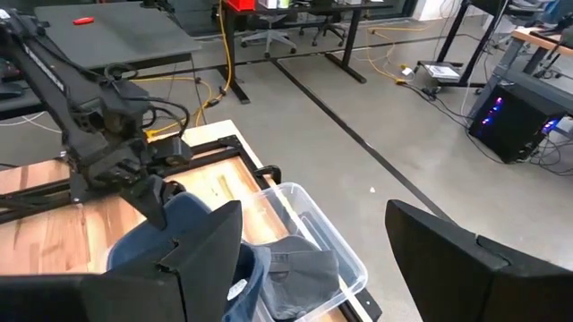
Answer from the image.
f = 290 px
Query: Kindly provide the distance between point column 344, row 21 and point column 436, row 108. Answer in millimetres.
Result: 2210 mm
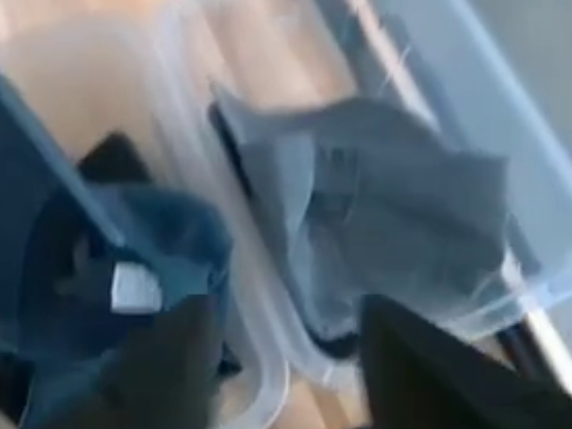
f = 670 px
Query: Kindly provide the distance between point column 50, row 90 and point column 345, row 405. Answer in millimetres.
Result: 336 mm
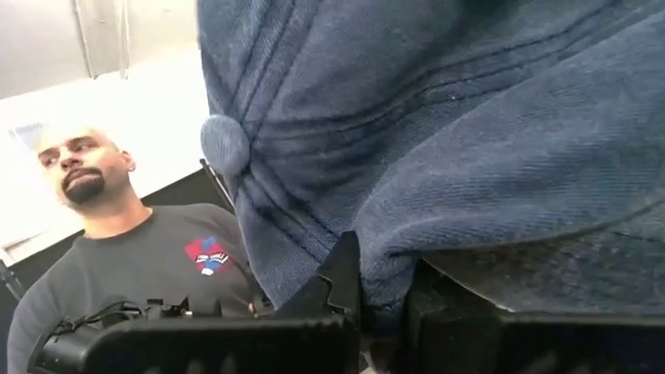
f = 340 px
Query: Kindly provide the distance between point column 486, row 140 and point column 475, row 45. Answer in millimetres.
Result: 36 mm
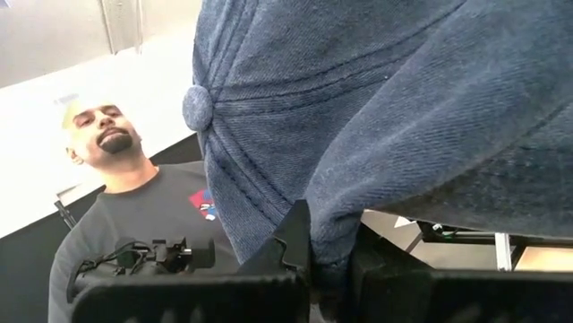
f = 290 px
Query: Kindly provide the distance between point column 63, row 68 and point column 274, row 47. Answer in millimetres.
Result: 3358 mm
